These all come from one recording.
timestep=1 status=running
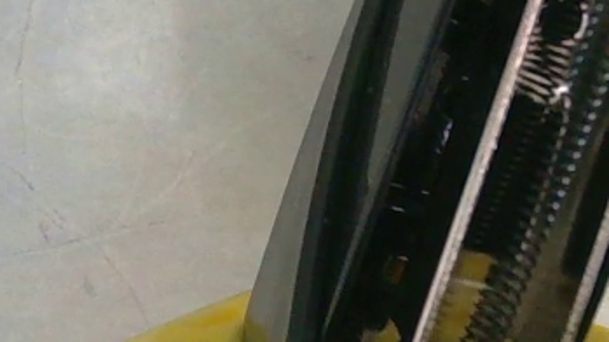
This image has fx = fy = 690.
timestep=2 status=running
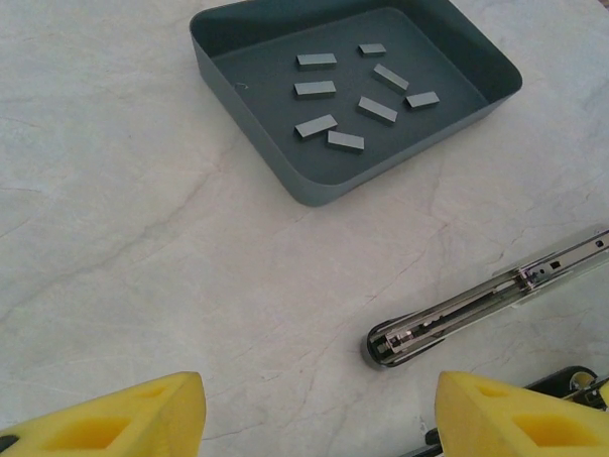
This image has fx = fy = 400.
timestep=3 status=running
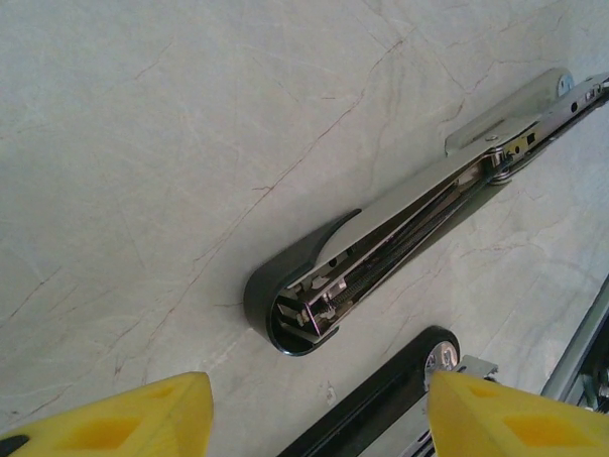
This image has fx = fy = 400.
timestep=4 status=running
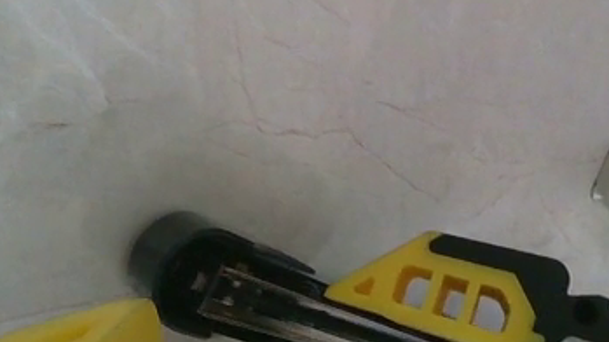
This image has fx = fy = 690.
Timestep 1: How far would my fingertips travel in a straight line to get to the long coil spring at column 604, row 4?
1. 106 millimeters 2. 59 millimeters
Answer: 2
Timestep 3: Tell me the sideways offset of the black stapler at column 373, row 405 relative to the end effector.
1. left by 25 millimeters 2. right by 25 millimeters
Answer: 2
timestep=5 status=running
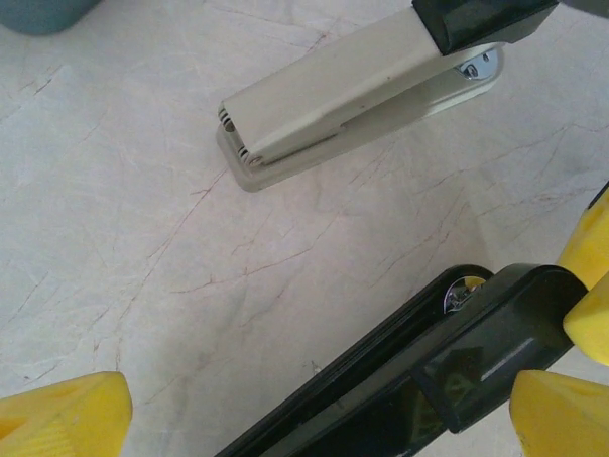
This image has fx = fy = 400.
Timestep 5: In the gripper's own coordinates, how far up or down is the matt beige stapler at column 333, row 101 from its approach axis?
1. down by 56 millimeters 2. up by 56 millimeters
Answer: 2
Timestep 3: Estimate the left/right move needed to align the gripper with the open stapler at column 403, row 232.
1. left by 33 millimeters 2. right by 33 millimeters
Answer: 2
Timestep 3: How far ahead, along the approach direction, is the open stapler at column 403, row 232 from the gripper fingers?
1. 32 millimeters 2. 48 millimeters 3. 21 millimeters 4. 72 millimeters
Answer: 4
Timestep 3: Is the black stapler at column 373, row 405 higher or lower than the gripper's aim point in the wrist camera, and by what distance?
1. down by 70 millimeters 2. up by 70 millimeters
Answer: 1
